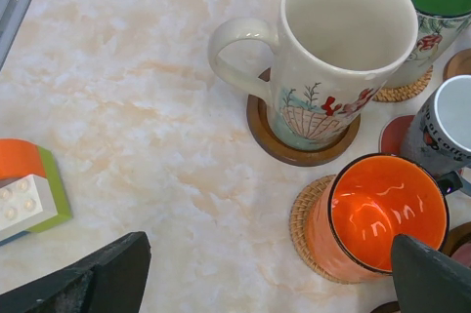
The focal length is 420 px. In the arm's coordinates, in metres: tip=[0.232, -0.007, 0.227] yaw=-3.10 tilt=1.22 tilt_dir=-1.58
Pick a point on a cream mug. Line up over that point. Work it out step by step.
Cream mug: pixel (341, 39)
Going straight down, the gripper lands at: (234, 301)
Offset right in the image ≈ 0.076 m
Offset up in the image ≈ 0.195 m
Image right, in the arm's axes = (cos(yaw), sin(yaw)) = (cos(-3.10), sin(-3.10)) = (-0.999, -0.042)
Image up, in the arm's axes = (-sin(yaw), cos(yaw)) = (0.042, -0.999)
Move = offset right × image right + offset up × image up = 0.076 × (-0.999, -0.042) + 0.195 × (0.042, -0.999) = (-0.068, -0.198) m
New position = tip + move = (0.232, -0.007) + (-0.068, -0.198) = (0.164, -0.205) m
Length of the move = √((-0.068)² + (-0.198)²) = 0.209 m
Already lined up (within 0.02 m)? 0.209 ≥ 0.02, so no
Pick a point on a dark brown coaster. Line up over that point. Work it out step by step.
Dark brown coaster: pixel (298, 157)
Going straight down, the gripper lands at: (234, 301)
Offset right in the image ≈ 0.055 m
Offset up in the image ≈ 0.127 m
Image right, in the arm's axes = (cos(yaw), sin(yaw)) = (cos(-3.10), sin(-3.10)) = (-0.999, -0.042)
Image up, in the arm's axes = (-sin(yaw), cos(yaw)) = (0.042, -0.999)
Move = offset right × image right + offset up × image up = 0.055 × (-0.999, -0.042) + 0.127 × (0.042, -0.999) = (-0.050, -0.129) m
New position = tip + move = (0.232, -0.007) + (-0.050, -0.129) = (0.182, -0.136) m
Length of the move = √((-0.050)² + (-0.129)²) = 0.138 m
Already lined up (within 0.02 m)? 0.138 ≥ 0.02, so no
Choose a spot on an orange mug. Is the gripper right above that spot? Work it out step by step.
Orange mug: pixel (382, 201)
Going straight down, the gripper lands at: (234, 301)
Offset right in the image ≈ 0.122 m
Offset up in the image ≈ 0.080 m
Image right, in the arm's axes = (cos(yaw), sin(yaw)) = (cos(-3.10), sin(-3.10)) = (-0.999, -0.042)
Image up, in the arm's axes = (-sin(yaw), cos(yaw)) = (0.042, -0.999)
Move = offset right × image right + offset up × image up = 0.122 × (-0.999, -0.042) + 0.080 × (0.042, -0.999) = (-0.119, -0.085) m
New position = tip + move = (0.232, -0.007) + (-0.119, -0.085) = (0.113, -0.092) m
Length of the move = √((-0.119)² + (-0.085)²) = 0.146 m
Lined up (within 0.02 m)? 0.146 ≥ 0.02, so no
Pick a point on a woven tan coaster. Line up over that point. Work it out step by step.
Woven tan coaster: pixel (413, 89)
Going straight down, the gripper lands at: (234, 301)
Offset right in the image ≈ 0.178 m
Offset up in the image ≈ 0.212 m
Image right, in the arm's axes = (cos(yaw), sin(yaw)) = (cos(-3.10), sin(-3.10)) = (-0.999, -0.042)
Image up, in the arm's axes = (-sin(yaw), cos(yaw)) = (0.042, -0.999)
Move = offset right × image right + offset up × image up = 0.178 × (-0.999, -0.042) + 0.212 × (0.042, -0.999) = (-0.169, -0.219) m
New position = tip + move = (0.232, -0.007) + (-0.169, -0.219) = (0.063, -0.226) m
Length of the move = √((-0.169)² + (-0.219)²) = 0.277 m
Already lined up (within 0.02 m)? 0.277 ≥ 0.02, so no
